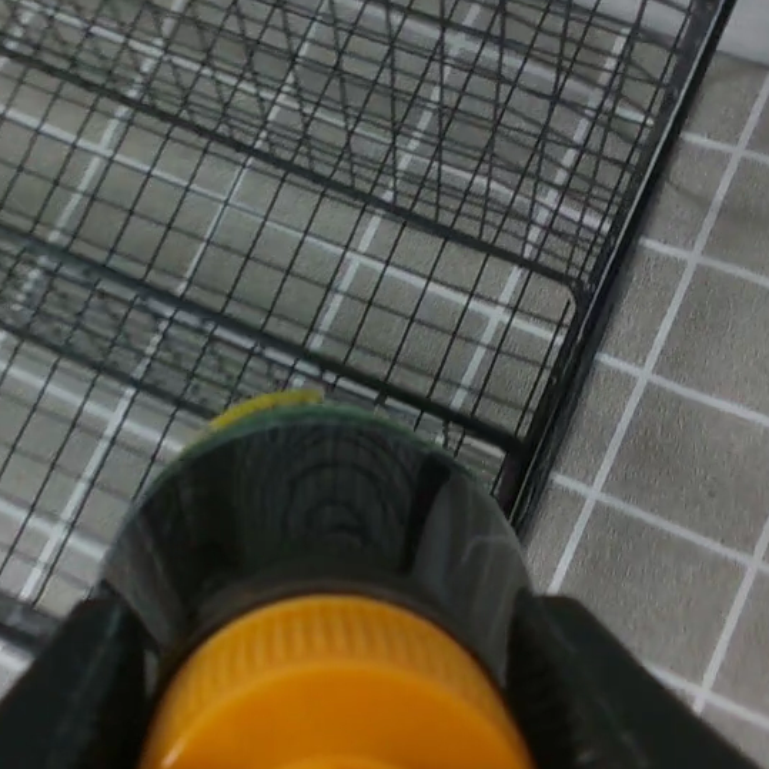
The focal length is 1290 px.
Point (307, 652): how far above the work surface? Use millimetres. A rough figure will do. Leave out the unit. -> 312
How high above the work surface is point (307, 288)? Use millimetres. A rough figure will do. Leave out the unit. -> 0
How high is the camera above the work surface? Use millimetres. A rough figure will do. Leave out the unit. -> 397
